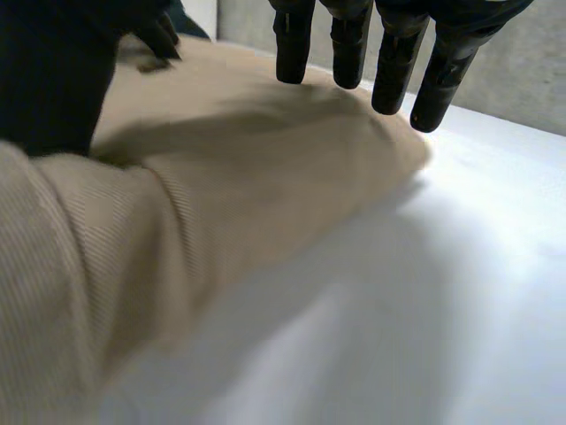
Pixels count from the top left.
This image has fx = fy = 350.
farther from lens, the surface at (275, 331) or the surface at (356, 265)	The surface at (356, 265)
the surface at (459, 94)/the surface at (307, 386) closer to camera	The surface at (307, 386)
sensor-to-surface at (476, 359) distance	0.12 m
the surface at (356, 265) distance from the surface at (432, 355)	0.05 m
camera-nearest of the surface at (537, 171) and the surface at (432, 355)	The surface at (432, 355)
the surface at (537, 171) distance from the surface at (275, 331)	0.29 m
